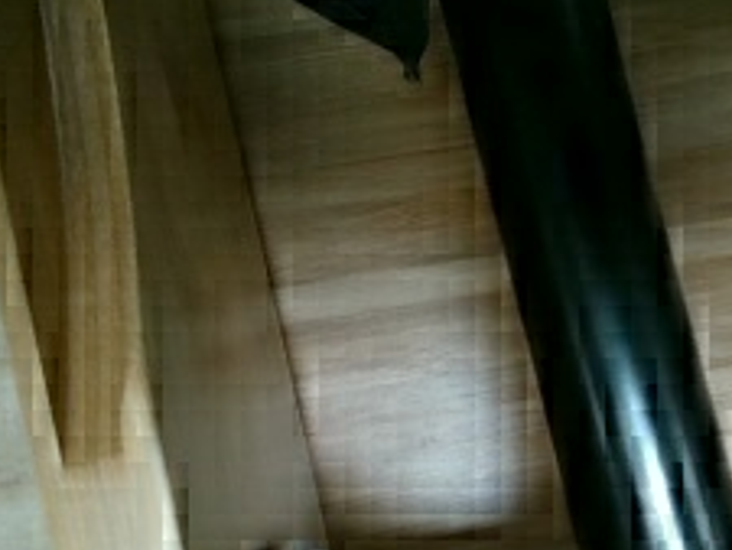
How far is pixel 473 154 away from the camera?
0.649 ft

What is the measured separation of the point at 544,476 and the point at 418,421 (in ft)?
0.089

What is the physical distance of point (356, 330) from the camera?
198mm

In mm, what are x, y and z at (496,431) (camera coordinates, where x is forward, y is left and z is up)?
(196, -25, -31)

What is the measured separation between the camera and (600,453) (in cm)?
13.5

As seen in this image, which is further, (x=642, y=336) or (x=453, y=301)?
(x=453, y=301)

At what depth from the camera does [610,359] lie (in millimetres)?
134

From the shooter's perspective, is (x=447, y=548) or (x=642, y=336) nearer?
(x=642, y=336)

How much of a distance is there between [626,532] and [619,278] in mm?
34

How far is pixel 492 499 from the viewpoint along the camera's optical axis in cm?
19.5

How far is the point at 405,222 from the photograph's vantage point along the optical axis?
0.198 metres

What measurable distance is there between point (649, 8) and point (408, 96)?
0.051 metres

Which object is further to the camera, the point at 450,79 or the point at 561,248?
the point at 450,79

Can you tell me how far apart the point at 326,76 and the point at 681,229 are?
77 millimetres

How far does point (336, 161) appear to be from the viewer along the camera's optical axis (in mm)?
200

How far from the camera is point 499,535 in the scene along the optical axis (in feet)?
0.639

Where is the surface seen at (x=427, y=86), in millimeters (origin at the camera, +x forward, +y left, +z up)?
(199, -12, 37)

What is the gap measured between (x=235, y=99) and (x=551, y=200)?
85mm

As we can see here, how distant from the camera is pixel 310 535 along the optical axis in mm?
182

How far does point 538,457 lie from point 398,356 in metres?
0.034

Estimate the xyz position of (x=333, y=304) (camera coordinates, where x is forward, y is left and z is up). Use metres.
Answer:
(0.199, 0.006, -0.006)
